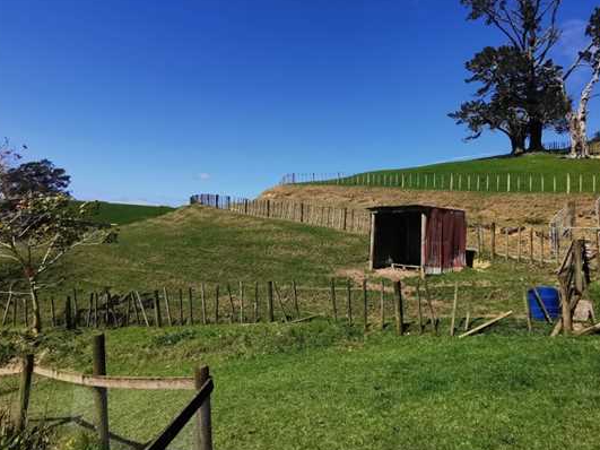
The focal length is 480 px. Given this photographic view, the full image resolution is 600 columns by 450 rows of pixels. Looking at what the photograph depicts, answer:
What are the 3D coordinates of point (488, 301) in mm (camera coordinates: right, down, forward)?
(6219, 2476, 15354)

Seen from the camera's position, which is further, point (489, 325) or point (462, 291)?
point (462, 291)

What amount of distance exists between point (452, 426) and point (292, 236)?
28041 mm

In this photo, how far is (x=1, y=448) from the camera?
5697 millimetres

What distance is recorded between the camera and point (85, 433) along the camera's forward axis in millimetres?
6206

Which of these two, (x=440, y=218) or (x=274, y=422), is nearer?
(x=274, y=422)

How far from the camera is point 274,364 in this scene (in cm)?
1113

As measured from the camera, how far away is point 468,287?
17.4 meters

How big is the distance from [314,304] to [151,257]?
1621cm

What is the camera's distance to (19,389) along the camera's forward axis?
6816 mm

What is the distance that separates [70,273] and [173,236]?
1143 centimetres

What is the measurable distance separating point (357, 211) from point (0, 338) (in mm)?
25748

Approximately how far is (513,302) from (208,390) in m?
12.5

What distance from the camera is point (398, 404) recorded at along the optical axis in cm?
703

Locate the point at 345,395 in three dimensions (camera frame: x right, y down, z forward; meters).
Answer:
(0.75, 2.65, 7.75)

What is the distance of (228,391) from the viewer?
901 cm

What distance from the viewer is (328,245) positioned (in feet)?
101

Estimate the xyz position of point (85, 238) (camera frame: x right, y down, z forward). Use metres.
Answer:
(-9.50, 0.48, 22.53)

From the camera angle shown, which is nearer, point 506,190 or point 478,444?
point 478,444

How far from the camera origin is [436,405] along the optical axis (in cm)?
677

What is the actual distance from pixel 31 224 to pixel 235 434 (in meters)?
18.3

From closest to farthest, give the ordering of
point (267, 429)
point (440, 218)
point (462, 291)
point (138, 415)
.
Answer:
point (267, 429) < point (138, 415) < point (462, 291) < point (440, 218)

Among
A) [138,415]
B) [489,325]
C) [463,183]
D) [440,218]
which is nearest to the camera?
[138,415]
